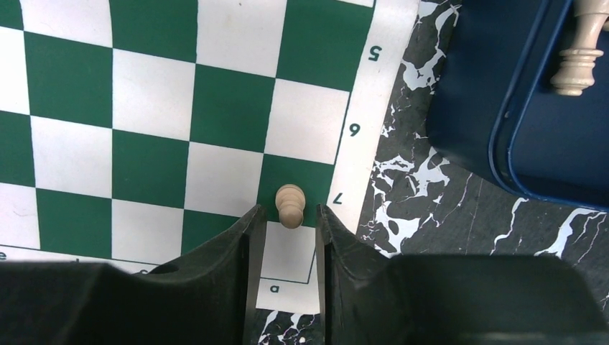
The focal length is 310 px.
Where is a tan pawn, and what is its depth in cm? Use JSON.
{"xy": [290, 194], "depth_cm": 15.6}
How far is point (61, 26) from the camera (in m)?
0.134
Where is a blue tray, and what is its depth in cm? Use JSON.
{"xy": [504, 104], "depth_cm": 10.5}
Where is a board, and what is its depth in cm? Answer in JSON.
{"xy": [184, 103], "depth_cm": 14.7}
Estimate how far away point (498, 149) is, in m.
0.108
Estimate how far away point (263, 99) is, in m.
0.148
